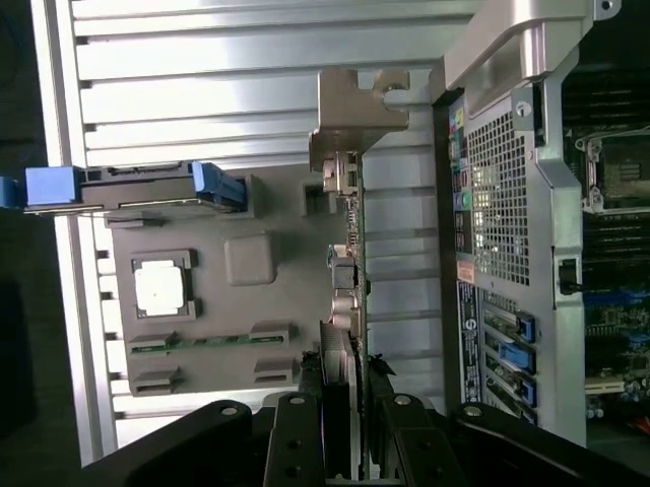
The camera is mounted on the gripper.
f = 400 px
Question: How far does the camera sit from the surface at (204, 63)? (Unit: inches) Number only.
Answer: 14.5

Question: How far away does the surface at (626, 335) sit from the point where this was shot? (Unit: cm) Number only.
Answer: 37.1

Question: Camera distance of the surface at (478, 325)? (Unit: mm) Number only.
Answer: 370

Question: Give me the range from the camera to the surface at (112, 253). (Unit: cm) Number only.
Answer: 37.9

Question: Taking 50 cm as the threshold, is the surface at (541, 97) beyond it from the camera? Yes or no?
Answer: no

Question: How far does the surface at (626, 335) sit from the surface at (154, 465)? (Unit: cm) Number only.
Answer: 43.3

